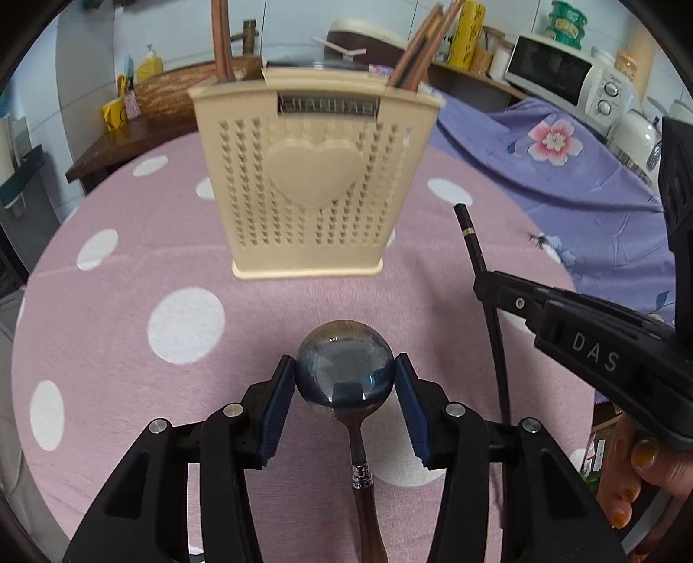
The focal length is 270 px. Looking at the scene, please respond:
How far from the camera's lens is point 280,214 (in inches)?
6.74

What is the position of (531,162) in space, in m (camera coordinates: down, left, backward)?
(-0.332, -0.477, -0.502)

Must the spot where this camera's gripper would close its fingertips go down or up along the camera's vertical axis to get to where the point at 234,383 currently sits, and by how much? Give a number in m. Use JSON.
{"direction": "down", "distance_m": 0.028}

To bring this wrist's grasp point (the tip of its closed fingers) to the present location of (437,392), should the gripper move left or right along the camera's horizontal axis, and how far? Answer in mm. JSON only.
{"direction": "right", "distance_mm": 34}

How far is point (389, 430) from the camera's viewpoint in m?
0.16

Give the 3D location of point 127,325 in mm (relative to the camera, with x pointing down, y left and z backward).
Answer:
(29, 189, -170)

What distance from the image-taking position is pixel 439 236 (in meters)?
0.29

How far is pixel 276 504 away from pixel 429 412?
12.0 cm

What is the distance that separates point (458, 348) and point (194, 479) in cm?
22.1

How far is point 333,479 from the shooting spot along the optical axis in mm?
135

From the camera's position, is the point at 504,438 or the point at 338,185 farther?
the point at 338,185

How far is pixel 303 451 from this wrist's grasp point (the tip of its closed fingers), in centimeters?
7.2

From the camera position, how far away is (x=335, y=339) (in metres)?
0.12

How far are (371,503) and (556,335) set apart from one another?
0.10m

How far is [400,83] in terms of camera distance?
0.477 ft

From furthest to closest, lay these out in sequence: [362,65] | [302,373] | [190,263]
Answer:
[362,65] → [190,263] → [302,373]

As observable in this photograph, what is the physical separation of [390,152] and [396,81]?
0.233 ft

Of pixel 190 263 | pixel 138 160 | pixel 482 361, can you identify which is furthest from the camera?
pixel 138 160

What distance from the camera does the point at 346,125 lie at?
0.12 m

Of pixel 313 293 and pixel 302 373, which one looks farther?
pixel 313 293

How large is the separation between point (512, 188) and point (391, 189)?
0.57m

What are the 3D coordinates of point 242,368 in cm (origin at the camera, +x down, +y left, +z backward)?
(5.4, 7.2, -17.1)

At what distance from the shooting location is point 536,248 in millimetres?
312

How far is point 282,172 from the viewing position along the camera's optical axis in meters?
0.14

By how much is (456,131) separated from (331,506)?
0.77 m

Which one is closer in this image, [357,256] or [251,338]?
[251,338]

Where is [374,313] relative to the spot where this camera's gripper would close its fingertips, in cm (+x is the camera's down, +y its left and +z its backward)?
(-1.7, -2.3, -8.2)
